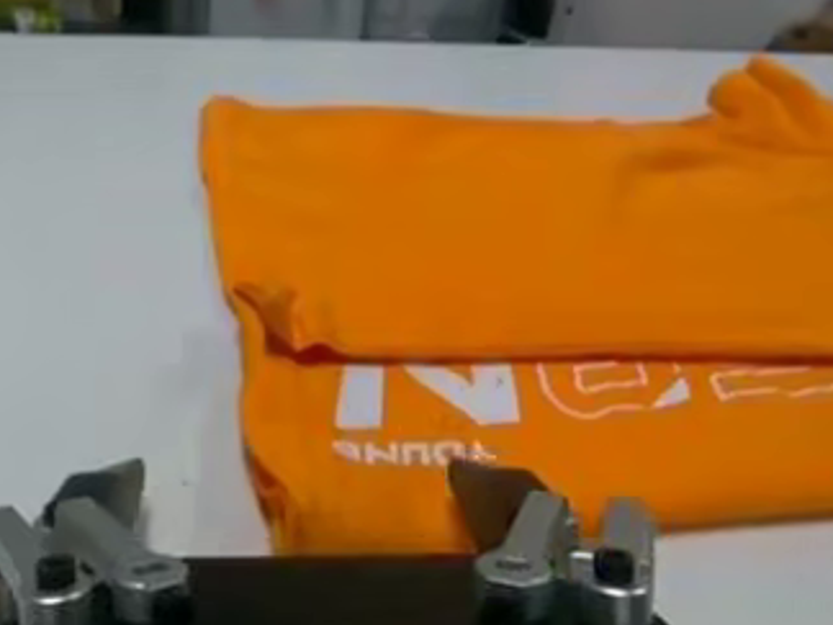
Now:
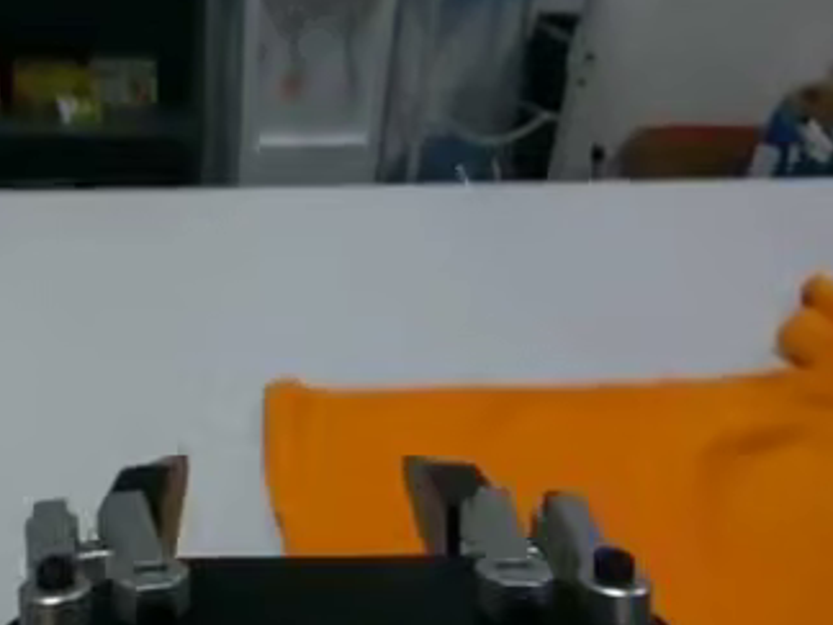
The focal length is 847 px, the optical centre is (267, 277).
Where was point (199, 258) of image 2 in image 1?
[146, 96]
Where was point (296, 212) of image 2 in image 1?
[264, 59]
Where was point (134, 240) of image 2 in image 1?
[71, 77]
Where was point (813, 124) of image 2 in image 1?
hidden
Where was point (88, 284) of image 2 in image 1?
[9, 114]
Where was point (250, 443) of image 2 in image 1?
[198, 274]
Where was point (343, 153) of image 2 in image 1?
hidden
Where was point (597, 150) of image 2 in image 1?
hidden
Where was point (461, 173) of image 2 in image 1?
hidden
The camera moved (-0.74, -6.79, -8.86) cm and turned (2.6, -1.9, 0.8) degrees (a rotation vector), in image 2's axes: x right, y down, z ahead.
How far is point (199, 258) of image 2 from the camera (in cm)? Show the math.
Same point in image 1: (146, 96)
Lens distortion: small
Corrected for the turn = (146, 96) rotated by (-2.6, 1.9, -0.8) degrees = (173, 138)
Parallax in y = 138 − 258 = -120 px
Pixels from centre = 138 − 277 = -139 px
Depth = (focal length × move down − pixels from centre × move ahead) / parallax = (847 × (-6.79) − (-139) × (-8.86)) / (-120) = (-5751.13 − 1231.54) / (-120) = -6982.67 / (-120) = 58.2 cm
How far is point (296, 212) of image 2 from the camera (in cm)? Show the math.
Same point in image 1: (264, 59)
Lens distortion: small
Corrected for the turn = (264, 59) rotated by (-2.6, 1.9, -0.8) degrees = (289, 99)
Parallax in y = 99 − 212 = -113 px
Pixels from centre = 99 − 277 = -178 px
Depth = (focal length × move down − pixels from centre × move ahead) / parallax = (847 × (-6.79) − (-178) × (-8.86)) / (-113) = (-5751.13 − 1577.08) / (-113) = -7328.21 / (-113) = 64.9 cm
